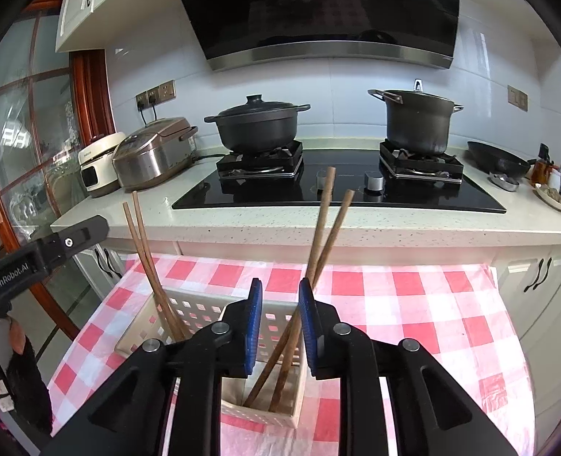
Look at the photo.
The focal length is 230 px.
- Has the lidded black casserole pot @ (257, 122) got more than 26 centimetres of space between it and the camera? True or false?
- true
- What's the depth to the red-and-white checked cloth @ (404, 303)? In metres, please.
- 0.310 metres
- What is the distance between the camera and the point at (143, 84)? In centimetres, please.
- 80.3 centimetres
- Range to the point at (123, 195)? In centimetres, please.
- 68.8 centimetres
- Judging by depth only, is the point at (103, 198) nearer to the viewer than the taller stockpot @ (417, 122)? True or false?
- false
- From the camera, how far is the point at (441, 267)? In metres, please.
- 0.358 metres
